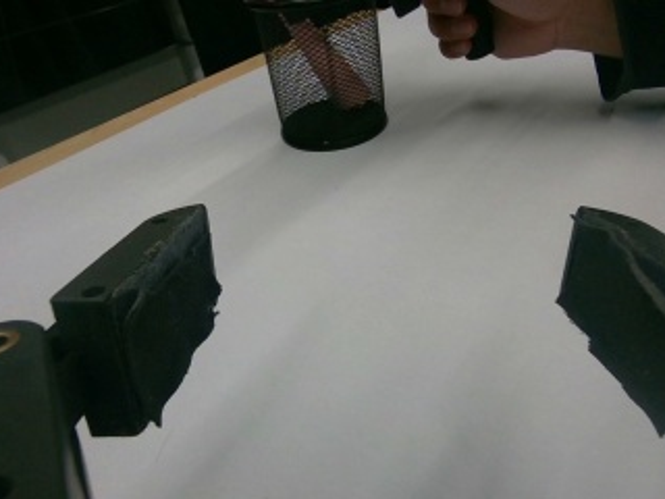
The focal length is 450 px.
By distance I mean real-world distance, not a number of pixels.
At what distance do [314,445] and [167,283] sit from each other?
9.9 cm

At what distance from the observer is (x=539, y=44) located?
0.960 ft

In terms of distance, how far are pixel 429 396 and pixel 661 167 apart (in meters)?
0.206

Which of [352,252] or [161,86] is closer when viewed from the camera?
[352,252]

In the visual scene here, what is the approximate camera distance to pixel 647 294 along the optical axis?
73 millimetres

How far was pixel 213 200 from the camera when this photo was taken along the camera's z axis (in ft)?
0.971

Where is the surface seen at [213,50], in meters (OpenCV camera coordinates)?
(-0.482, -0.805, 1.843)

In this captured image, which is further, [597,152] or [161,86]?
[161,86]

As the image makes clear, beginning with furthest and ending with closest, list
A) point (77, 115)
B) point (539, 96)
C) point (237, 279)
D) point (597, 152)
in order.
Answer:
point (77, 115) → point (539, 96) → point (597, 152) → point (237, 279)

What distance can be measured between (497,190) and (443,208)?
1.42 inches

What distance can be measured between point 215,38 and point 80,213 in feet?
5.770

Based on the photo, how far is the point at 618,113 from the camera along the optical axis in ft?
1.004

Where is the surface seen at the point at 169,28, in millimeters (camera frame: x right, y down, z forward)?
(-632, -860, 1772)

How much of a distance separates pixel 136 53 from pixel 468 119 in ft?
5.687

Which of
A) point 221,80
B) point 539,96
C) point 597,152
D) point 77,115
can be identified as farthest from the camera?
point 77,115

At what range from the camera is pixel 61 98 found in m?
1.552

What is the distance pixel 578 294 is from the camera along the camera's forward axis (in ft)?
0.299

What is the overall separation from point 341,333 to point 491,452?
75 millimetres

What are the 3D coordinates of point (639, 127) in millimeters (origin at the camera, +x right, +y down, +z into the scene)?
(205, -81, 288)

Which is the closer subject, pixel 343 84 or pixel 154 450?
pixel 154 450

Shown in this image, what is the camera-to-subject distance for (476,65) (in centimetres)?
41.1

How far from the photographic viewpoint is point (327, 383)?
17.6 centimetres

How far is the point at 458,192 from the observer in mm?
262
